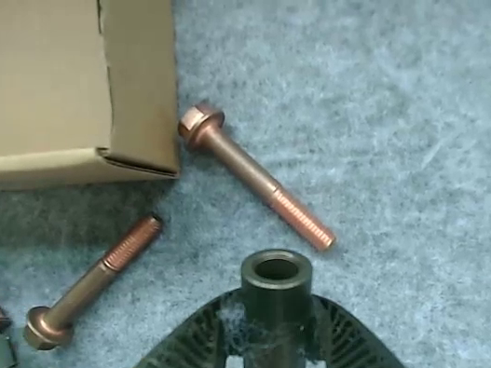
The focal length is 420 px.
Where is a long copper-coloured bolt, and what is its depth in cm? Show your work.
Pixel: (200, 123)
Opposite edges: (187, 111), (326, 249)
Size in the image = √((326 − 187)² + (249 − 111)²) = 196 px
Physical size ≈ 7.4 cm
Distance = focal length × physical size ÷ size in the image = 420 × 7.4 ÷ 196 = 15.9 cm
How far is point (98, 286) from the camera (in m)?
0.176
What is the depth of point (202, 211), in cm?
17.4
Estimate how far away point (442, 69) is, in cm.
15.5
